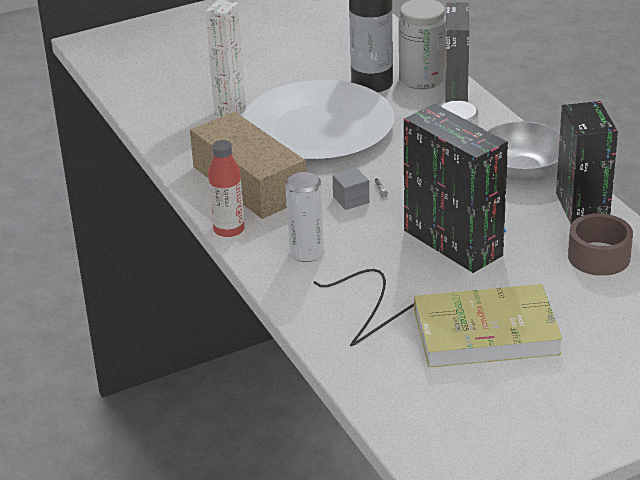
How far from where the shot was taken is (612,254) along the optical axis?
88.34 inches

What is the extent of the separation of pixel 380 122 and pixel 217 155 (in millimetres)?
410

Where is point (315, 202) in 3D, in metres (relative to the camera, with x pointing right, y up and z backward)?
(-0.007, 0.055, -2.258)

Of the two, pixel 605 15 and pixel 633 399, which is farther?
pixel 605 15

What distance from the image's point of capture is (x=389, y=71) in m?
2.720

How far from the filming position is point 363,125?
2628mm

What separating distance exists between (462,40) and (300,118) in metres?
0.316

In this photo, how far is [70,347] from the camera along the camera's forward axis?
361.3 centimetres

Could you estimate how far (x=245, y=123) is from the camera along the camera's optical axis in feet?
8.241

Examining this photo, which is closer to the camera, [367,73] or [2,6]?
[367,73]

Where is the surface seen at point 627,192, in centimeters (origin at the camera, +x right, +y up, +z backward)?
(81.8, 12.6, -406.1)

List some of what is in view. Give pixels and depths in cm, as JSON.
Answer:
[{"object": "box", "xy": [586, 159], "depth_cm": 230.4}]

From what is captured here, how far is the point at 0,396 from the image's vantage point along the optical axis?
347.8cm

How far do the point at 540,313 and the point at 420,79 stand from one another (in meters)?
0.695

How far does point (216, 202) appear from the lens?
92.39 inches

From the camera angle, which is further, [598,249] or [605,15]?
[605,15]

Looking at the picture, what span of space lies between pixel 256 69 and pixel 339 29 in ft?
0.699

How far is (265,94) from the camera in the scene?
269.1 cm
